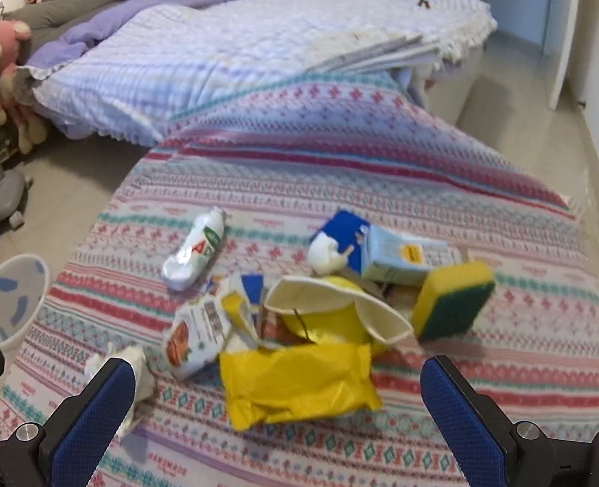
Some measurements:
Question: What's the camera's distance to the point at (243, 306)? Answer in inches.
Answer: ~11.3 in

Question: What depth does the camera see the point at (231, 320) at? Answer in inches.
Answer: ~11.6 in

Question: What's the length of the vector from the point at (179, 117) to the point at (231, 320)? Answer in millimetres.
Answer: ~502 mm

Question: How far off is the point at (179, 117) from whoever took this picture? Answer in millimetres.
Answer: ~630 mm

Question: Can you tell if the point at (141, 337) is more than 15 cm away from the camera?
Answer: yes

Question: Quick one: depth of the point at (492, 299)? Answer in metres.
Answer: ~0.342 m

